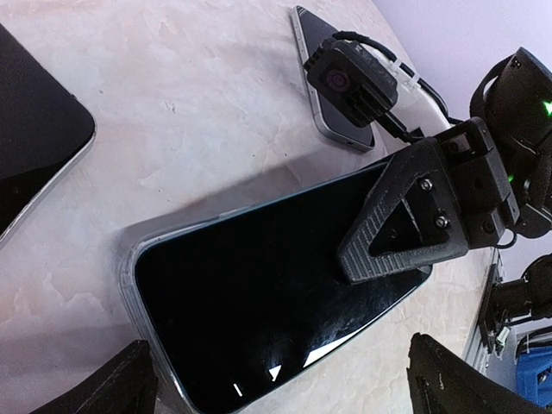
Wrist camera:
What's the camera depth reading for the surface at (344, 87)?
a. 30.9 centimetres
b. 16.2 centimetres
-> b. 16.2 centimetres
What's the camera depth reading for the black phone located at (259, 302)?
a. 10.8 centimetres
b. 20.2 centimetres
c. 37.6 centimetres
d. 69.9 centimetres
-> a. 10.8 centimetres
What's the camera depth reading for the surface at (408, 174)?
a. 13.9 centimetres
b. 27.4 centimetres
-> a. 13.9 centimetres
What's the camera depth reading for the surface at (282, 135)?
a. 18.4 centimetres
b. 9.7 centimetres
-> a. 18.4 centimetres
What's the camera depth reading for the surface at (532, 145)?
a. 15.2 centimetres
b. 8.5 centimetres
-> a. 15.2 centimetres
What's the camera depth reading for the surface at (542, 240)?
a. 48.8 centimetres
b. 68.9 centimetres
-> a. 48.8 centimetres
